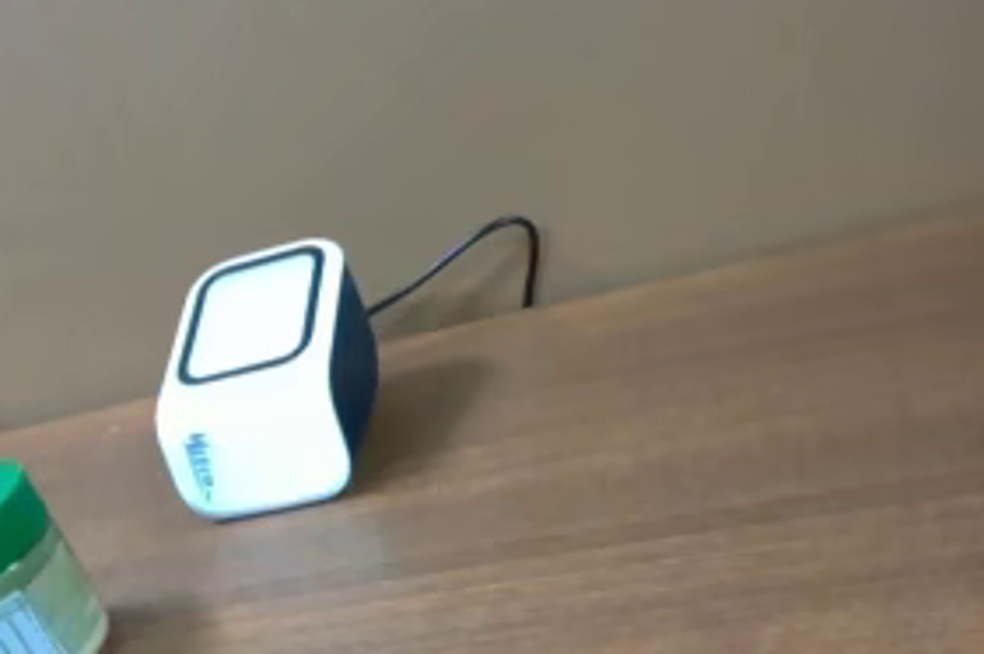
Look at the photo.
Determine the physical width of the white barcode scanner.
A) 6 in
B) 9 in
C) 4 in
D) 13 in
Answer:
C) 4 in
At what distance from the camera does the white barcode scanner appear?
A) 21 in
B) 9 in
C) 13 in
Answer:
A) 21 in
